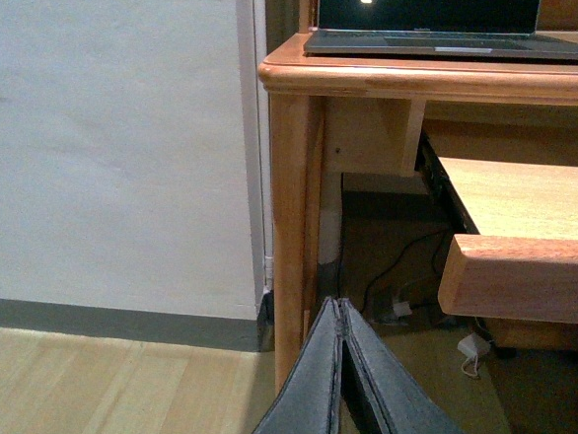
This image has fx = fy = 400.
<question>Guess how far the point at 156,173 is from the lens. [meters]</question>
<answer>0.749 m</answer>
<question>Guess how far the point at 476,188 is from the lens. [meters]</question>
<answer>0.306 m</answer>
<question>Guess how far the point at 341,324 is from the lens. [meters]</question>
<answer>0.086 m</answer>
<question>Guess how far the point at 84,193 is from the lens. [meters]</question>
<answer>0.785 m</answer>
